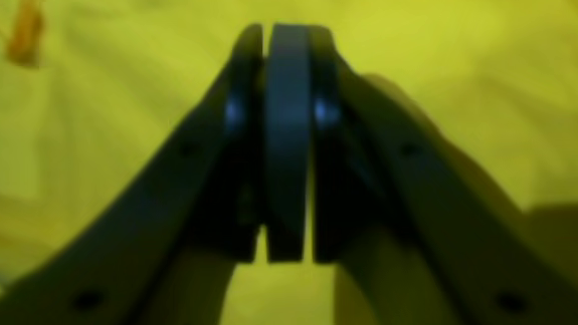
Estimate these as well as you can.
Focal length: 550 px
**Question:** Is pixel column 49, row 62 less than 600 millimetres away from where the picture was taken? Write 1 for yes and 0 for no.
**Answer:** 1

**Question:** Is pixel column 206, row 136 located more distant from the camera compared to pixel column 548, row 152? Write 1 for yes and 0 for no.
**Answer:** 0

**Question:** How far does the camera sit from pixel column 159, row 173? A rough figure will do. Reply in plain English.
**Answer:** The depth of pixel column 159, row 173 is 80 millimetres.

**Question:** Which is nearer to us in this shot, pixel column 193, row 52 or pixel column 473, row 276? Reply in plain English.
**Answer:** Looking at pixel column 193, row 52 and pixel column 473, row 276, the camera sits closer to pixel column 473, row 276.

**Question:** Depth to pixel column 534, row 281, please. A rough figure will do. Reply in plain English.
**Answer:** Pixel column 534, row 281 has a depth from the camera of 63 millimetres.

